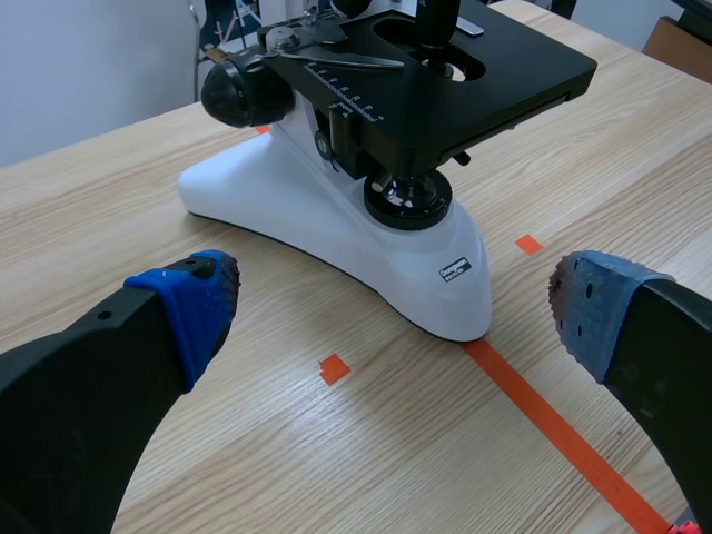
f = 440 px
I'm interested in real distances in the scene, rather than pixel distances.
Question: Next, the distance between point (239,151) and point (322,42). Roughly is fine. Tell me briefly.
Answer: Best guess: 168 millimetres.

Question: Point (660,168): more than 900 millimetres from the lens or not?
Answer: No.

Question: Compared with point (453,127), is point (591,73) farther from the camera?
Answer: Yes.

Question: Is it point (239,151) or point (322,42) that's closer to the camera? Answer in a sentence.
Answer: It looks like point (322,42) is nearer.

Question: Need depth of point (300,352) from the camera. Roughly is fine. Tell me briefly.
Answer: 334 millimetres from the camera.

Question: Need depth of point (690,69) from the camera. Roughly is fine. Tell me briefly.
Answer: Close to 816 millimetres.

